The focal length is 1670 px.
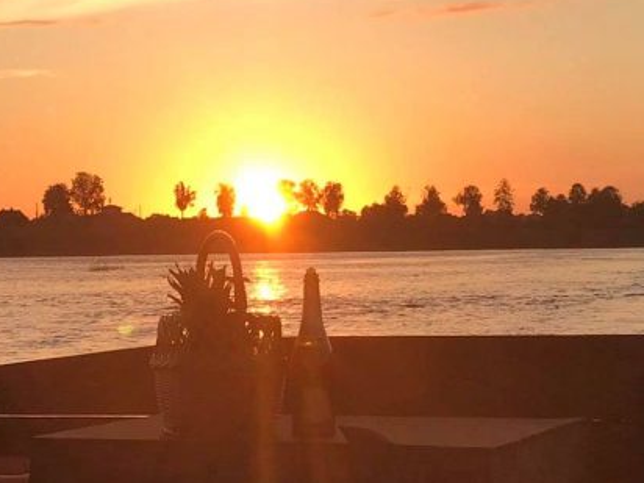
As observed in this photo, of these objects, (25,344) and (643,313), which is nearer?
(25,344)

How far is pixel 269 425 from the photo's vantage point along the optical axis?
3.55 metres

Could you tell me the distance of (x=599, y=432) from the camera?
4672 mm

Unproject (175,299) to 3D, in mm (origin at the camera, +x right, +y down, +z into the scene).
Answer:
(-318, 126, 3622)

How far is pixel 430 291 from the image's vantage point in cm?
7966

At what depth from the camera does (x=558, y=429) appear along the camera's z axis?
380cm

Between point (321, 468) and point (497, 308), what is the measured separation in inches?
2448

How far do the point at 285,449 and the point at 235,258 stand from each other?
0.44 metres

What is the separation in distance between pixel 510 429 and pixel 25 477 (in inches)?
54.5

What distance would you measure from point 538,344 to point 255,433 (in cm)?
168

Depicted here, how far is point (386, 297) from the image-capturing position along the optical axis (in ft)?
241

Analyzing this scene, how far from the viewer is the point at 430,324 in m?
55.0

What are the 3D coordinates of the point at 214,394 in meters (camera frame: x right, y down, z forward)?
(-0.23, 0.32, 3.50)

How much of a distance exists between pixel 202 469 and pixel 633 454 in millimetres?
1606

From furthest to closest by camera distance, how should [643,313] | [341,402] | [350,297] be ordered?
[350,297]
[643,313]
[341,402]

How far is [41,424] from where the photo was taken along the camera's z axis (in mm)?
5182

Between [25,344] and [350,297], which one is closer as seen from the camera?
[25,344]

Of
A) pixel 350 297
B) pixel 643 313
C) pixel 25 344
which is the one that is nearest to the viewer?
pixel 25 344

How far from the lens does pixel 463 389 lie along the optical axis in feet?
16.4

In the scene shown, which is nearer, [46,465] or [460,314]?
[46,465]

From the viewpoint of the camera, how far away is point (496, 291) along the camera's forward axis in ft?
262

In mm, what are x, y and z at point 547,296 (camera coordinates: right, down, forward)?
(9830, 2393, 73597)

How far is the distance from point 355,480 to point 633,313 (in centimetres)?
5718
